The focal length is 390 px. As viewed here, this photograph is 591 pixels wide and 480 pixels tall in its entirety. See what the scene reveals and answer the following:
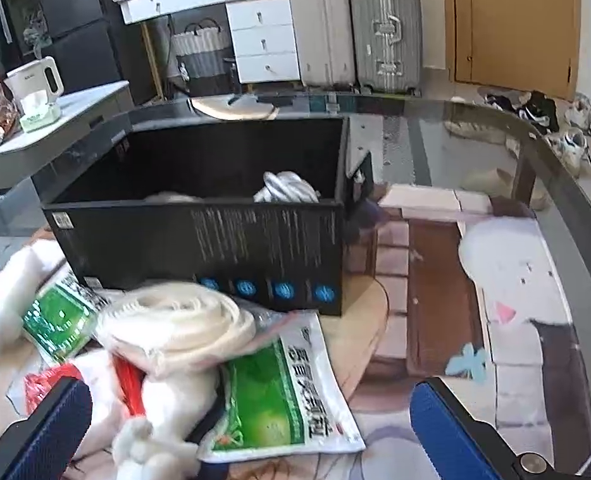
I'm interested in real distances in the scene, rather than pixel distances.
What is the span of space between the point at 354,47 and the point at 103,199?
6.235ft

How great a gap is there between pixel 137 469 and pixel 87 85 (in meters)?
2.631

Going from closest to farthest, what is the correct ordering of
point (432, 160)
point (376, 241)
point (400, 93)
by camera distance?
point (376, 241)
point (432, 160)
point (400, 93)

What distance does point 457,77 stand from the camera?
2192 mm

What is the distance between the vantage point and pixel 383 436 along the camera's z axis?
155 mm

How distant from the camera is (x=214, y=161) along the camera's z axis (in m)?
0.296

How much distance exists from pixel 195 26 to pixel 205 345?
2.504 metres

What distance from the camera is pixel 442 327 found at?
203 millimetres

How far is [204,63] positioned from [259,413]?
7.410 feet

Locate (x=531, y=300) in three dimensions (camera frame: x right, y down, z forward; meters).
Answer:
(0.151, 0.034, 0.212)

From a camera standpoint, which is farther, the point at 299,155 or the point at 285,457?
the point at 299,155

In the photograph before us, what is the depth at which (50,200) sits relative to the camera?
8.08 inches

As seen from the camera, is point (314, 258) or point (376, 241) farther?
point (376, 241)

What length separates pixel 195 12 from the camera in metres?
2.121

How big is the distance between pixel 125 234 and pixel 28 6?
9.616 feet

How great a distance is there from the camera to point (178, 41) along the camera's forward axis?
203.1 centimetres

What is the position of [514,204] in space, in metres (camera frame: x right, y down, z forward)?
(0.190, -0.034, 0.296)

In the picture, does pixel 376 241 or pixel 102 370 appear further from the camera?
pixel 376 241

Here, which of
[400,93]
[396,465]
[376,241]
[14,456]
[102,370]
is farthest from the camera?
[400,93]

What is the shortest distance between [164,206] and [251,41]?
203.4 cm

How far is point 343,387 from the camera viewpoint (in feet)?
0.583

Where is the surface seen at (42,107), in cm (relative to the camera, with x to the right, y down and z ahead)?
(-79.8, -45.2, 101.2)

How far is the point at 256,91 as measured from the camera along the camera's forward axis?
211.6 centimetres
